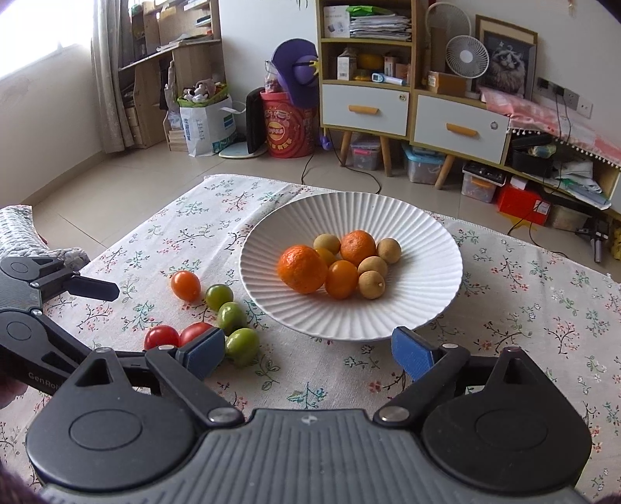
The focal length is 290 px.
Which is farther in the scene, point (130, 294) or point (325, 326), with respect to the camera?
point (130, 294)

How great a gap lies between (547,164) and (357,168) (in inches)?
33.10

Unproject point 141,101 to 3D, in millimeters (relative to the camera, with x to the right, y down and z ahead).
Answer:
(-1224, -1188, 1615)

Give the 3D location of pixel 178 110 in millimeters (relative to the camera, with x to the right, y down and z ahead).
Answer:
(-764, -902, 1404)

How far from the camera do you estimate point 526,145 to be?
76.2 centimetres

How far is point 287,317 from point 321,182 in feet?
3.387

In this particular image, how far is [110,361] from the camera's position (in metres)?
0.068

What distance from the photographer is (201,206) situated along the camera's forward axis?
1.413 feet

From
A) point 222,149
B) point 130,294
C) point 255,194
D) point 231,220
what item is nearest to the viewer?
point 130,294

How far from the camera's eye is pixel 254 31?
119.2cm

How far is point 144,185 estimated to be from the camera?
52.60 inches

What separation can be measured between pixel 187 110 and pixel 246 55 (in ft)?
1.550

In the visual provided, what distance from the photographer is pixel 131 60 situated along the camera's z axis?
1.537 meters

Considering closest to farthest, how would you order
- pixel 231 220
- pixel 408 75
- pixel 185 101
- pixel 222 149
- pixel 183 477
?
pixel 183 477 < pixel 231 220 < pixel 408 75 < pixel 185 101 < pixel 222 149

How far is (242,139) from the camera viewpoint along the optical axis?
1603 millimetres

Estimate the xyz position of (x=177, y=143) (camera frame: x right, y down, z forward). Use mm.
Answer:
(-841, -774, 1611)

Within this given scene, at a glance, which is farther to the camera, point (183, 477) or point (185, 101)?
point (185, 101)

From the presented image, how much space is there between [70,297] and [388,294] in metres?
0.397

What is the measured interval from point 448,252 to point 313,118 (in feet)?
4.210

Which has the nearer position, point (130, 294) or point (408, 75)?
point (130, 294)

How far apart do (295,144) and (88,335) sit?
1286 millimetres

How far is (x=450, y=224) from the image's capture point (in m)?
0.356

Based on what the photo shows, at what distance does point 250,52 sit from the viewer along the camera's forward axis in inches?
51.10
